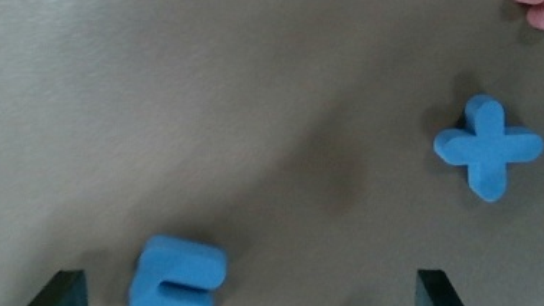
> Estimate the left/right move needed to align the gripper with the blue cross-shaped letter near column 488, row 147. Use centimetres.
7.0 cm right or so.
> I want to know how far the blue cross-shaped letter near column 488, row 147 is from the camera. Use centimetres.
Maybe 16.4 cm.
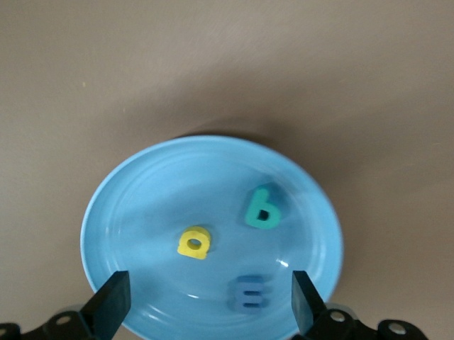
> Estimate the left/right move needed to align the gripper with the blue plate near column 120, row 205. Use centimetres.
7.4 cm left or so.
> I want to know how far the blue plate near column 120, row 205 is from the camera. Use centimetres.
Maybe 21.1 cm.
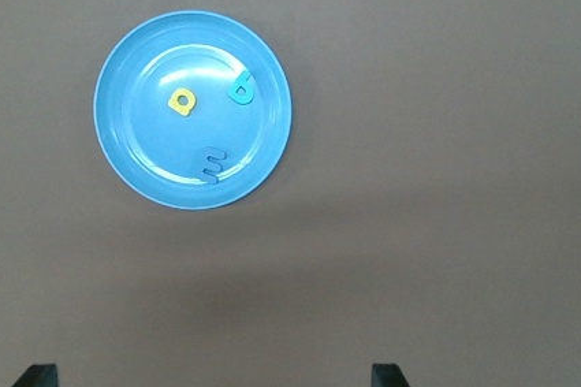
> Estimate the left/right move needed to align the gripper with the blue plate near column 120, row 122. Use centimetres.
12.2 cm left or so.
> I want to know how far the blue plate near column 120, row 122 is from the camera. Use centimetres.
Maybe 54.1 cm.
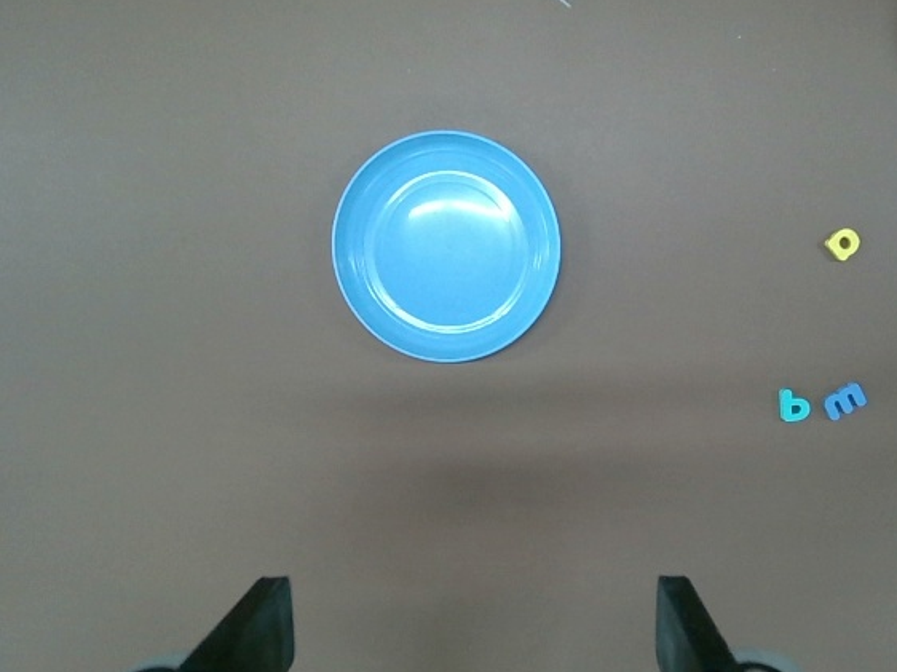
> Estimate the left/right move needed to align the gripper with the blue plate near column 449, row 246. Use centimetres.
5.0 cm left or so.
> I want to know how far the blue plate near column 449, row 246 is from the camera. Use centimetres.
Maybe 55.1 cm.
